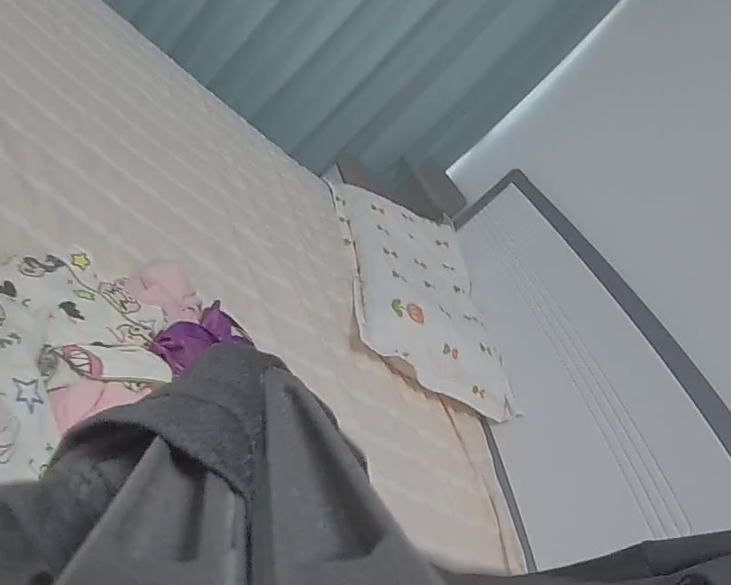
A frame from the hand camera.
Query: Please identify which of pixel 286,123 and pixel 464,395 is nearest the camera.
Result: pixel 464,395
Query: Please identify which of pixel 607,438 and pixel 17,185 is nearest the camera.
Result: pixel 17,185
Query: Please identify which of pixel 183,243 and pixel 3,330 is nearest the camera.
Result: pixel 3,330
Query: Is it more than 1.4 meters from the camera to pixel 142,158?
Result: No
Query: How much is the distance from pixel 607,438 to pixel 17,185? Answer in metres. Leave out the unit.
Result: 1.082
